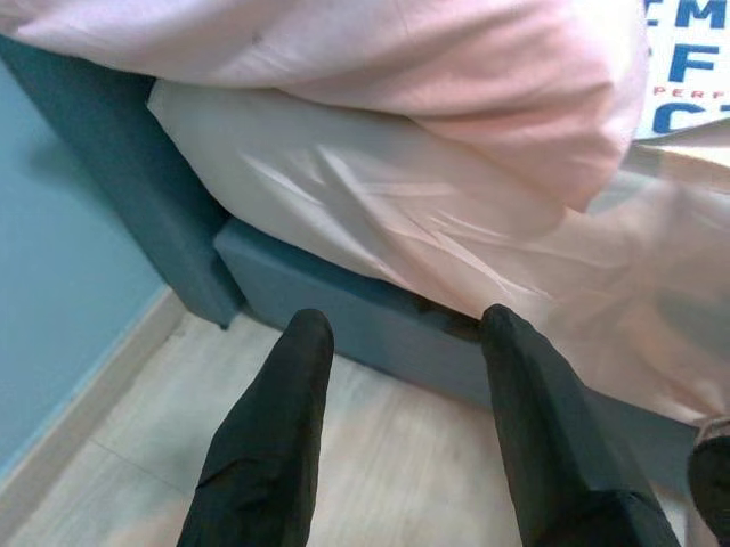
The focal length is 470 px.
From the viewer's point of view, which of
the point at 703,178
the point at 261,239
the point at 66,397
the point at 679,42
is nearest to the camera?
the point at 703,178

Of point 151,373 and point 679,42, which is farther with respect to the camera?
point 151,373

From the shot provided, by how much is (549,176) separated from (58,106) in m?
0.407

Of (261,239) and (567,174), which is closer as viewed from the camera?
(567,174)

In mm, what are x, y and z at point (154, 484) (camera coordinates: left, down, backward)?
(276, 273, -597)

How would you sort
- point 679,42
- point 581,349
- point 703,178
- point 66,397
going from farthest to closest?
point 66,397
point 581,349
point 679,42
point 703,178

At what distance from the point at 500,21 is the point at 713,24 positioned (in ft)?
0.549

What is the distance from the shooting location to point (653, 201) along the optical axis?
9.63 inches

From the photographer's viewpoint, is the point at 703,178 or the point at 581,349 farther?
the point at 581,349

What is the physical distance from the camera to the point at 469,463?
58.5 centimetres

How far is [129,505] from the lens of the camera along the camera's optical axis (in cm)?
58.4

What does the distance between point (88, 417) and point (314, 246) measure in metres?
0.431

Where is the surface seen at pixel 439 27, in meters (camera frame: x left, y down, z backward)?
(-0.032, -0.113, -0.214)

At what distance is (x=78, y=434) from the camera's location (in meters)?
0.606

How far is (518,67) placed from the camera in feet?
0.695

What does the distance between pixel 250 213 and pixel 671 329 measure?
34.6 cm

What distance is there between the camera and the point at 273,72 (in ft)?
0.887

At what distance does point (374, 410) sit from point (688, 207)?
47.4 centimetres

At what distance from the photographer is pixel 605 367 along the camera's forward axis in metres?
0.342

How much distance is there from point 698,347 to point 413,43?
25.4cm

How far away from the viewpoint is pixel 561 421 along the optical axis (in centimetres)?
6.7

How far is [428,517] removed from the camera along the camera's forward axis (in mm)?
555

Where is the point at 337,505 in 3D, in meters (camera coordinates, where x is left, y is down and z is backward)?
(0.039, 0.285, -0.570)
